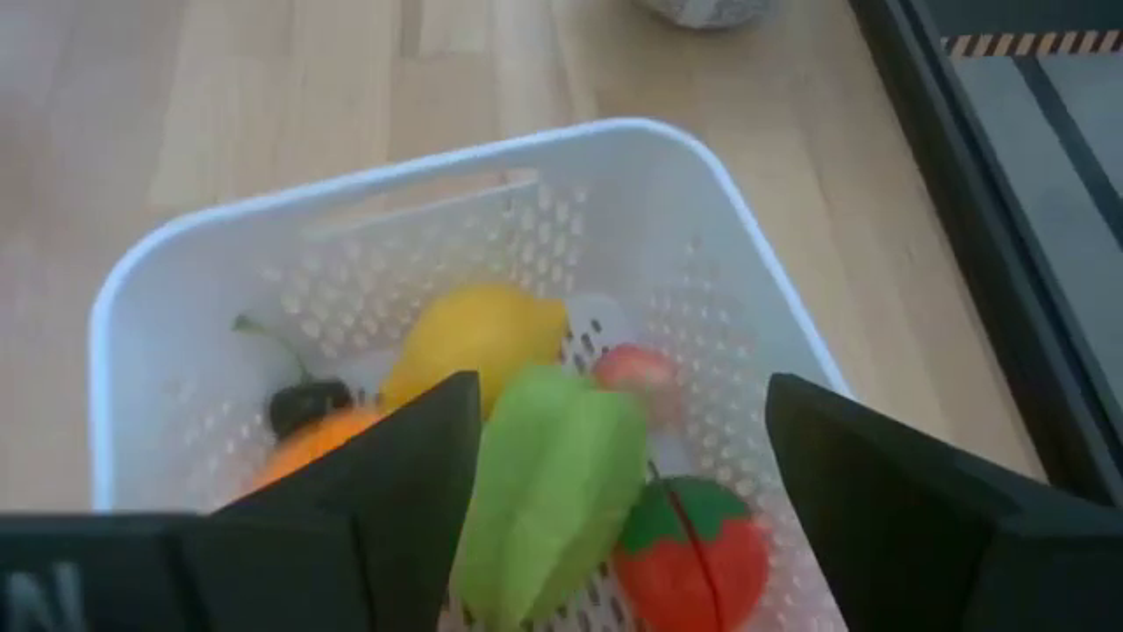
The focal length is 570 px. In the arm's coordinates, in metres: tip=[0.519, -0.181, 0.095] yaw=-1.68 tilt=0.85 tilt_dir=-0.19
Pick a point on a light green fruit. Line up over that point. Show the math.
Light green fruit: pixel (553, 483)
Going straight down, the gripper lands at: (582, 463)
Offset right in the image ≈ -0.008 m
Offset up in the image ≈ -0.005 m
Image right, in the arm's axes = (cos(yaw), sin(yaw)) = (cos(-1.68), sin(-1.68)) = (-0.109, -0.994)
Image up, in the arm's axes = (-sin(yaw), cos(yaw)) = (0.994, -0.109)
Move = offset right · image right + offset up · image up = -0.008 · (-0.109, -0.994) + (-0.005) · (0.994, -0.109) = (-0.004, 0.008) m
Goal = tip + move = (0.519, -0.181) + (-0.004, 0.008) = (0.515, -0.173) m
Distance to move = √((-0.004)² + 0.008²) = 0.009 m
Lined up before moving (within 0.02 m)? 0.009 < 0.02, so yes
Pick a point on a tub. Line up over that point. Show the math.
Tub: pixel (213, 264)
Going straight down, the gripper lands at: (582, 463)
Offset right in the image ≈ -0.093 m
Offset up in the image ≈ 0.039 m
Image right, in the arm's axes = (cos(yaw), sin(yaw)) = (cos(-1.68), sin(-1.68)) = (-0.109, -0.994)
Image up, in the arm's axes = (-sin(yaw), cos(yaw)) = (0.994, -0.109)
Move = offset right · image right + offset up · image up = -0.093 · (-0.109, -0.994) + 0.039 · (0.994, -0.109) = (0.049, 0.088) m
Goal = tip + move = (0.519, -0.181) + (0.049, 0.088) = (0.568, -0.093) m
Distance to move = √(0.049² + 0.088²) = 0.101 m
Lined up before moving (within 0.02 m)? 0.101 ≥ 0.02, so no
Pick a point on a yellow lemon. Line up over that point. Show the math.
Yellow lemon: pixel (474, 337)
Going straight down, the gripper lands at: (582, 463)
Offset right in the image ≈ -0.031 m
Offset up in the image ≈ 0.037 m
Image right, in the arm's axes = (cos(yaw), sin(yaw)) = (cos(-1.68), sin(-1.68)) = (-0.109, -0.994)
Image up, in the arm's axes = (-sin(yaw), cos(yaw)) = (0.994, -0.109)
Move = offset right · image right + offset up · image up = -0.031 · (-0.109, -0.994) + 0.037 · (0.994, -0.109) = (0.040, 0.027) m
Goal = tip + move = (0.519, -0.181) + (0.040, 0.027) = (0.559, -0.154) m
Distance to move = √(0.040² + 0.027²) = 0.048 m
Lined up before moving (within 0.02 m)? 0.048 ≥ 0.02, so no
